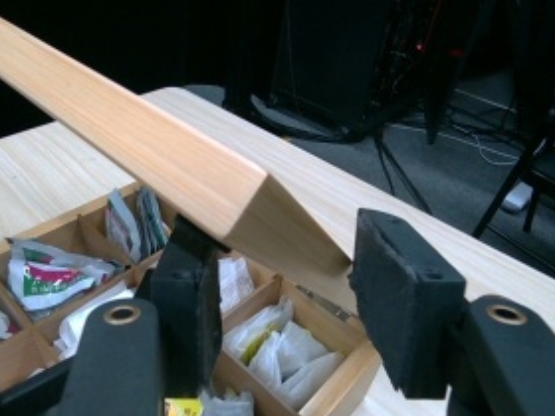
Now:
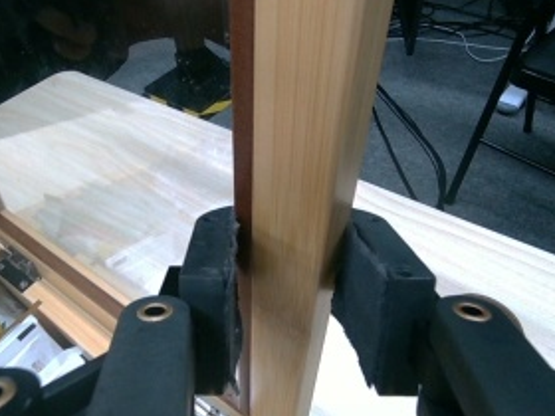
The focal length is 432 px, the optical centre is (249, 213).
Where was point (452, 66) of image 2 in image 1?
[465, 162]
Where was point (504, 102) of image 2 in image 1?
[509, 200]
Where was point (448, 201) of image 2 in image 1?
hidden
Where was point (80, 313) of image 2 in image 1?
hidden
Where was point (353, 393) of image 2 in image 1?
hidden
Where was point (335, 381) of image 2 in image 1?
hidden
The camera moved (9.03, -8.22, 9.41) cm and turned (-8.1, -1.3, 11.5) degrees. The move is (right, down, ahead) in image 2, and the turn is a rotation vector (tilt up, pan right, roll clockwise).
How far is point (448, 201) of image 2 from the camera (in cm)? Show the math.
Same point in image 1: hidden, so can't triangulate
Depth ≈ 116.9 cm
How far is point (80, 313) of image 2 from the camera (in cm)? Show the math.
Same point in image 1: hidden, so can't triangulate
Depth ≈ 22.1 cm
